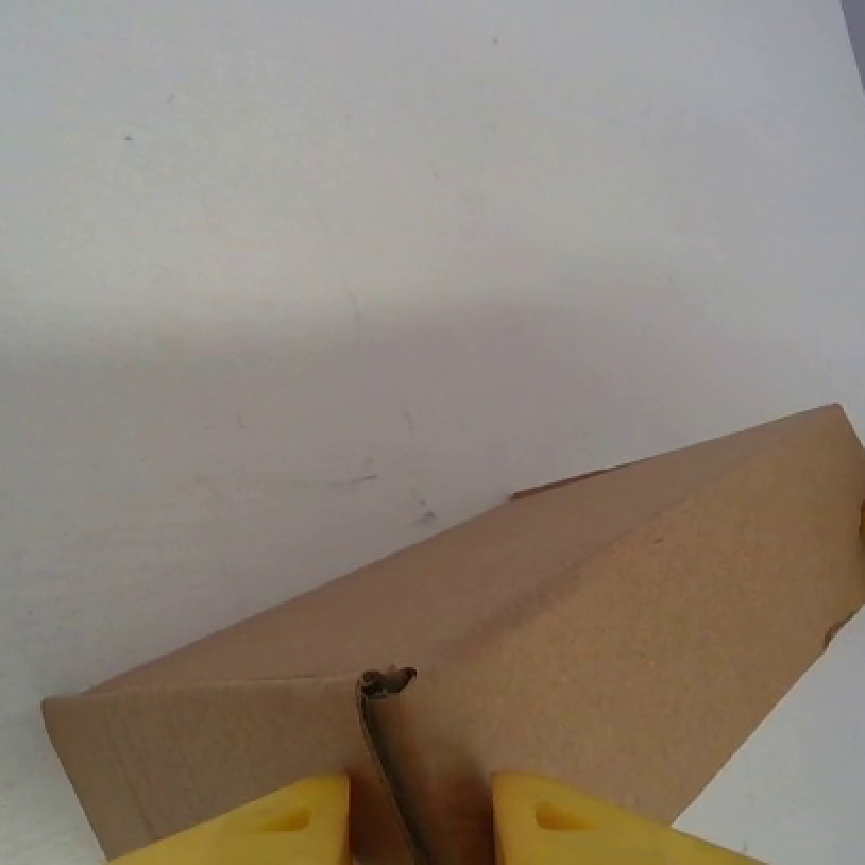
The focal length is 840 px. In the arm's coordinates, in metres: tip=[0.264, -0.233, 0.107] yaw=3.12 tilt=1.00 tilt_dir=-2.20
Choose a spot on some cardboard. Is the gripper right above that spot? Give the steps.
Cardboard: pixel (598, 634)
Spot straight below the gripper: (434, 817)
Offset right in the picture ≈ 0.029 m
Offset up in the picture ≈ 0.024 m
Picture right, in the arm's axes = (cos(yaw), sin(yaw)) = (cos(3.12), sin(3.12)) = (-1.000, 0.022)
Picture up, in the arm's axes = (-sin(yaw), cos(yaw)) = (-0.022, -1.000)
Move = offset right × picture right + offset up × picture up = 0.029 × (-1.000, 0.022) + 0.024 × (-0.022, -1.000) = (-0.030, -0.023) m
New position = tip + move = (0.264, -0.233) + (-0.030, -0.023) = (0.234, -0.256) m
Distance to move = √((-0.030)² + (-0.023)²) = 0.038 m
Lined up (within 0.02 m)? 0.038 ≥ 0.02, so no
